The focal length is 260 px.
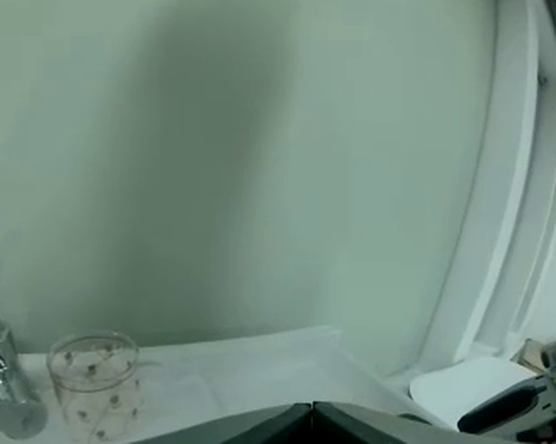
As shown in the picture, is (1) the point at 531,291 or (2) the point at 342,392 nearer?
(2) the point at 342,392

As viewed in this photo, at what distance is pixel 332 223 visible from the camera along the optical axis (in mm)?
615

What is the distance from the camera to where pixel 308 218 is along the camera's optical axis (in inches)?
22.77

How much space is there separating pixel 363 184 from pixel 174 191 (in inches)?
17.54

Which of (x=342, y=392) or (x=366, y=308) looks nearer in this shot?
(x=342, y=392)

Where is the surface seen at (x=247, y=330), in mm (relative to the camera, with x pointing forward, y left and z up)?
(540, 73, -240)

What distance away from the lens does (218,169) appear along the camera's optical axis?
1.541 ft

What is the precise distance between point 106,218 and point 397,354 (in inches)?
43.89

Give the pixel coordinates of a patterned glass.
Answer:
[92, 383]

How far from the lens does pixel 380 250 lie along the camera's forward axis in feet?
2.381

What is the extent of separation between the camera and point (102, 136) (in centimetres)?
37.4

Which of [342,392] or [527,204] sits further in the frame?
[527,204]

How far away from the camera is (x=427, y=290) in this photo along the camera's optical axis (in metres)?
0.946

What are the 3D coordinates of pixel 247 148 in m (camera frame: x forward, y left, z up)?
(0.488, 0.058, 0.137)

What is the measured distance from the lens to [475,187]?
98.8 cm

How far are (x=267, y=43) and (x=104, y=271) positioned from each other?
503mm

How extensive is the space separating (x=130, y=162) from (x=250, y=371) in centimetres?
38.8

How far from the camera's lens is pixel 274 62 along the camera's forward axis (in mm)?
482
